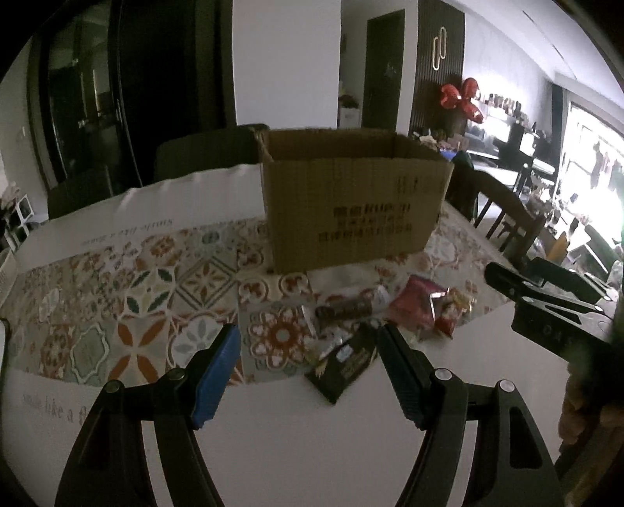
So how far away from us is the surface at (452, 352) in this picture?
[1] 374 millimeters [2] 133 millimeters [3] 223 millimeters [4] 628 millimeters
3
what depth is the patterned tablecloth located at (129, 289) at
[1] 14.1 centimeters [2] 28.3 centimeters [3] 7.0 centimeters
2
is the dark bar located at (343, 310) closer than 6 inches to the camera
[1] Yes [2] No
2
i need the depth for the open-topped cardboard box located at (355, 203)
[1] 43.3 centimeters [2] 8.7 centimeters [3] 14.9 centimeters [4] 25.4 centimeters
4
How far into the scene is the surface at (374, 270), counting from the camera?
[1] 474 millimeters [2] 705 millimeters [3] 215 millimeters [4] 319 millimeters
4
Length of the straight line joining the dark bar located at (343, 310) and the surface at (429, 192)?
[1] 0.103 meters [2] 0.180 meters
2
